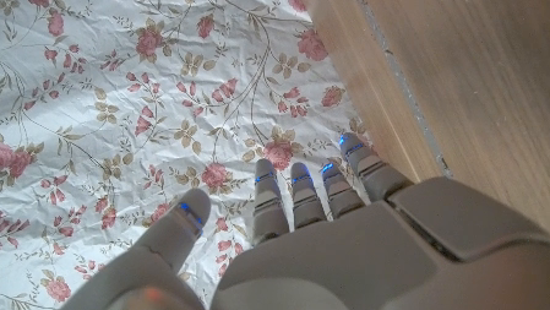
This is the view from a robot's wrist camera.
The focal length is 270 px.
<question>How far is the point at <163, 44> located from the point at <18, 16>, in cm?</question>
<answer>30.0</answer>
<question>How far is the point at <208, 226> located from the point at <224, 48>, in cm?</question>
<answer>30.9</answer>
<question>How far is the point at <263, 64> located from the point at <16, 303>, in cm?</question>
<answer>66.8</answer>
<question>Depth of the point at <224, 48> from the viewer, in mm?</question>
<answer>539</answer>
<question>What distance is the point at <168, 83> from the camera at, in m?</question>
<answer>0.552</answer>
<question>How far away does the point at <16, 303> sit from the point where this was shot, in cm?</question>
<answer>60.7</answer>
